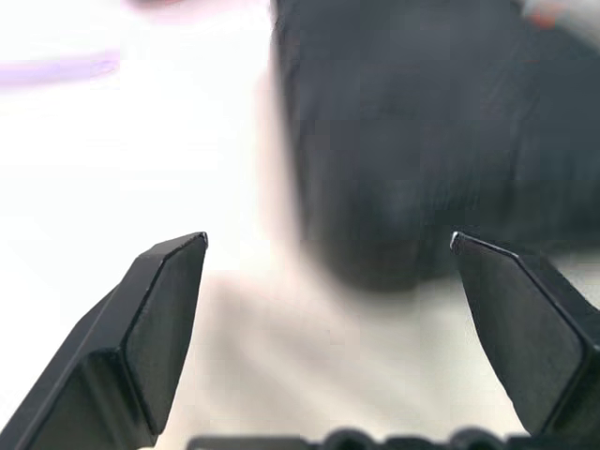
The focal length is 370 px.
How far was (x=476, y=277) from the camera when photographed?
0.090m

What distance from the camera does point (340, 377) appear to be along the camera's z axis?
0.132 meters

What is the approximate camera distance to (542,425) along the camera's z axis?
6.7 centimetres

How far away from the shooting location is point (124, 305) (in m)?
0.065

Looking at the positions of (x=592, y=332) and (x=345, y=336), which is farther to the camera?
(x=345, y=336)

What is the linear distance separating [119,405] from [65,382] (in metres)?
0.011

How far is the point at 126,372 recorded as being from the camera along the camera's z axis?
5.9 cm

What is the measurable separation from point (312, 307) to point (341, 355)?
0.071 ft

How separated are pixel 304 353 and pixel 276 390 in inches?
0.64

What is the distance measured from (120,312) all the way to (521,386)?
0.077 meters

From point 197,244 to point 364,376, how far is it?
0.255 ft

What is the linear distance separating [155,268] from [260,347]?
78 millimetres

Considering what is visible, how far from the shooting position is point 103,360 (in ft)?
0.190

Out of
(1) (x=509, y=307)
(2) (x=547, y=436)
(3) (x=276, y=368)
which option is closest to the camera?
(2) (x=547, y=436)

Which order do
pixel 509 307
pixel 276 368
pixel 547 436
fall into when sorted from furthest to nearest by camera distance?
1. pixel 276 368
2. pixel 509 307
3. pixel 547 436

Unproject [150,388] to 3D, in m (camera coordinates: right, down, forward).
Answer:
(-0.027, 0.029, 0.066)

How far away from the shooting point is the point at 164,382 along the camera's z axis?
0.236 feet

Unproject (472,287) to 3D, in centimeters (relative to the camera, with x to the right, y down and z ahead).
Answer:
(4.3, 1.5, 9.1)

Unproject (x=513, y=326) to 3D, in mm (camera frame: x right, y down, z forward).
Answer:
(44, 20, 74)

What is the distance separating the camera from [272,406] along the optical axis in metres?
0.128

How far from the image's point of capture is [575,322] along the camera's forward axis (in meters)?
0.060

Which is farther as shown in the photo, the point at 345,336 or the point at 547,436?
the point at 345,336

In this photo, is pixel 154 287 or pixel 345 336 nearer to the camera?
pixel 154 287
